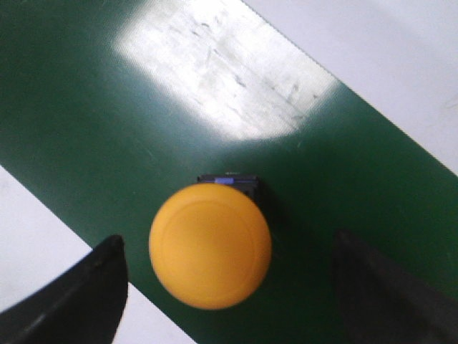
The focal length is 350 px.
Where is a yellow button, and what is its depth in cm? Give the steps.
Location: (210, 244)
Edge pixels: (210, 184), (210, 309)
Size in pixels = 309 - 184 = 125 px
Physical size ≈ 3.5 cm
Distance = focal length · physical size / size in pixels = 350 · 3.5 / 125 = 9.8 cm
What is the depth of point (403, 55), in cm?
23.9
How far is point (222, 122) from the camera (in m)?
0.181
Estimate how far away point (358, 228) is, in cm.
17.5
